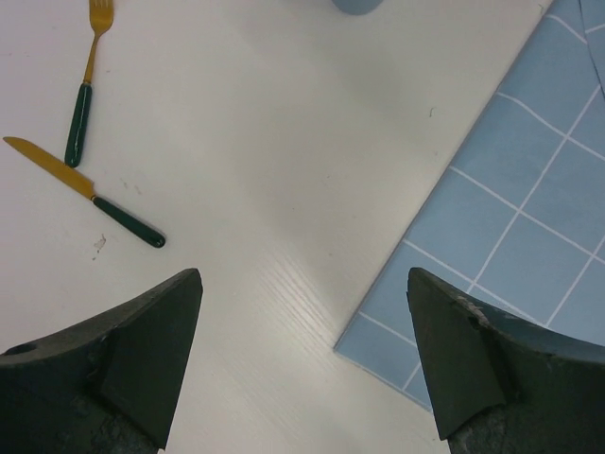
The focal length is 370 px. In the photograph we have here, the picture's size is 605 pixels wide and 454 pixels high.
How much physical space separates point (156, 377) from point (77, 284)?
0.336 metres

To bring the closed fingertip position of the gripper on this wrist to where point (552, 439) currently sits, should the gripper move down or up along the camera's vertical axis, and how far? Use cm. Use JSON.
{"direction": "down", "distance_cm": 1.9}

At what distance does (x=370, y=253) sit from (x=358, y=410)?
15.9 cm

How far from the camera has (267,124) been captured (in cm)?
36.0

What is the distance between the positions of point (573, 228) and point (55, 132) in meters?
0.520

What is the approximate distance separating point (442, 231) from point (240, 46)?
10.48 inches

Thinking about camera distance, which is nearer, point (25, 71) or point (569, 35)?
point (569, 35)

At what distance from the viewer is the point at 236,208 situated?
0.366 m

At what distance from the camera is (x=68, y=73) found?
366mm

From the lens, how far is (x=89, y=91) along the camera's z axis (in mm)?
363

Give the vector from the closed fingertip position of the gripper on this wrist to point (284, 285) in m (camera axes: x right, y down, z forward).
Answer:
(-0.022, 0.039, 0.218)

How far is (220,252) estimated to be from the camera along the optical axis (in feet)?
1.209

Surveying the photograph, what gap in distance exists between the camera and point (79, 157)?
36.7 cm

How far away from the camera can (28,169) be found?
372 millimetres

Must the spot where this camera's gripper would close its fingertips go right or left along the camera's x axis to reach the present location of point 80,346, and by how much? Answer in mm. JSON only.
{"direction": "left", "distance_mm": 43}

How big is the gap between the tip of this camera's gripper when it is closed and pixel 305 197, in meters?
0.218

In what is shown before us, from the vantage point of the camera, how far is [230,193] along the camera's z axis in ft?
1.198

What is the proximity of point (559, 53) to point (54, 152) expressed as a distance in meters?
0.502

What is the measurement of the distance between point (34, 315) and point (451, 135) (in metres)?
0.460

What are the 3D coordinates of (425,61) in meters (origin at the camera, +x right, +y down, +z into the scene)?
(0.113, -0.158, 0.350)

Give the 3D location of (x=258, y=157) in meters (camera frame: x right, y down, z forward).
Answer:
(-0.049, -0.067, 0.362)

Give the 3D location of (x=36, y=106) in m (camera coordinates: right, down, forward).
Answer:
(-0.275, -0.121, 0.369)

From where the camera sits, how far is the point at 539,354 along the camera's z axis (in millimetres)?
65
